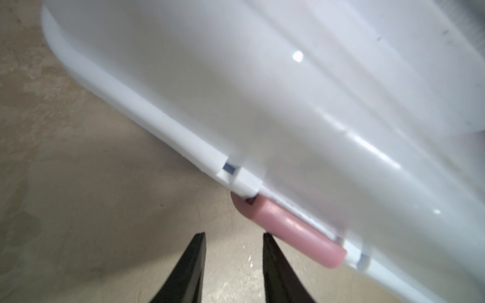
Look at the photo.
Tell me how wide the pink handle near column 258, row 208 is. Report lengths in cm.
It measures about 1.1 centimeters.
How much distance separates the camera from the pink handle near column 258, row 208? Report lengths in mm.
About 69 millimeters from the camera.
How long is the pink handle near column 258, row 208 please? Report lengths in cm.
Probably 5.1 centimeters.
